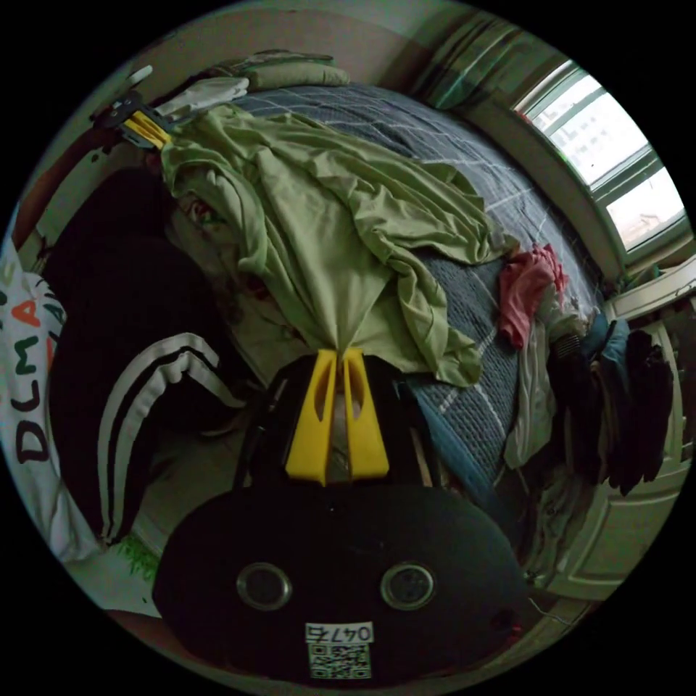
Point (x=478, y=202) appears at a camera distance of 39.4 cm.
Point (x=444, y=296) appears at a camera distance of 28.4 cm.
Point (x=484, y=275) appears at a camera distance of 39.4 cm.
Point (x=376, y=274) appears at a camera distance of 26.8 cm.
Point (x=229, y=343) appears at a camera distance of 25.2 cm.
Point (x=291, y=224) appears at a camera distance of 24.6 cm.
